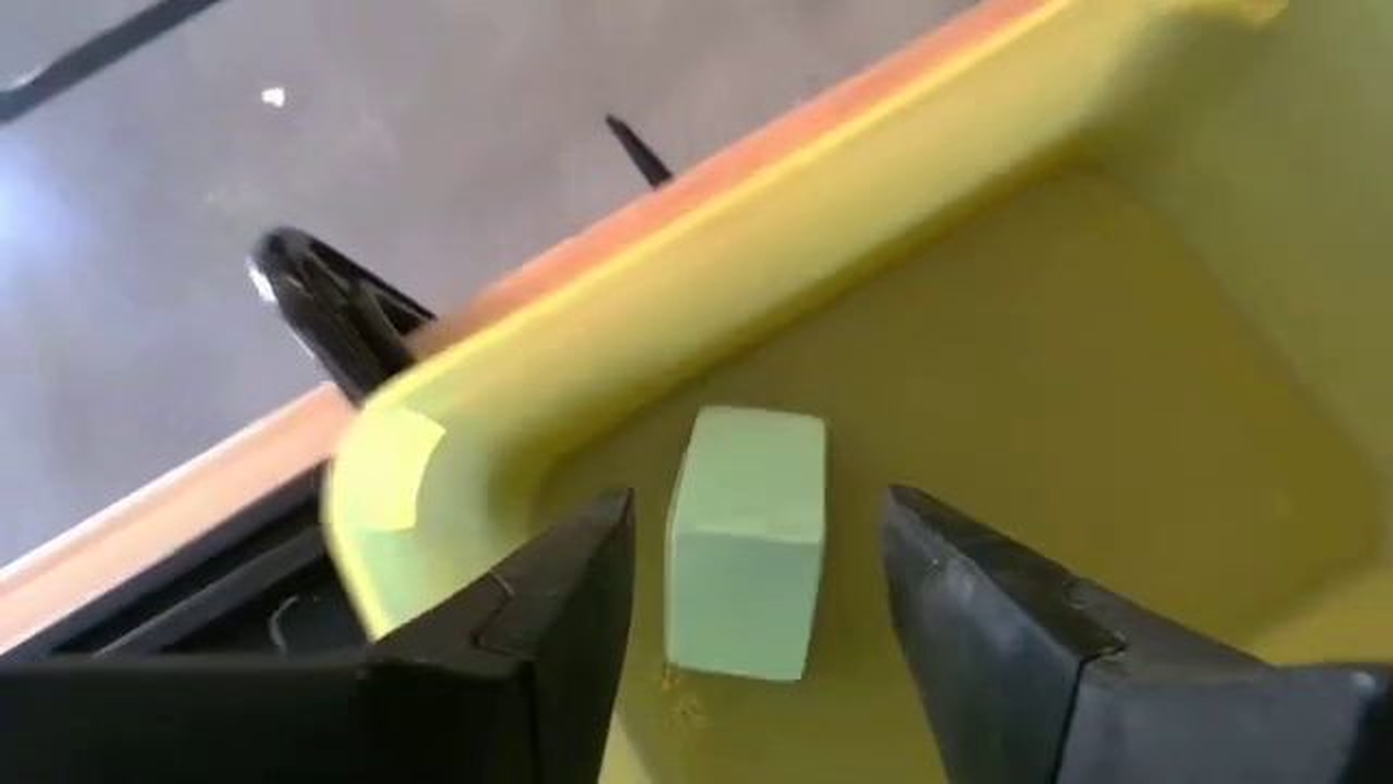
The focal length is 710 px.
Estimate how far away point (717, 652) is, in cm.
12.4
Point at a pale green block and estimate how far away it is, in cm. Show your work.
Location: (743, 541)
Edges: (668, 536), (822, 549)
Span in the image = √((822 - 668)² + (549 - 536)²) = 155 px
Physical span ≈ 2.5 cm
Depth = focal length × physical span / span in the image = 710 × 2.5 / 155 = 11.5 cm
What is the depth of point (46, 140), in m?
1.315
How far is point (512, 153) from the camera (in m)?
1.189
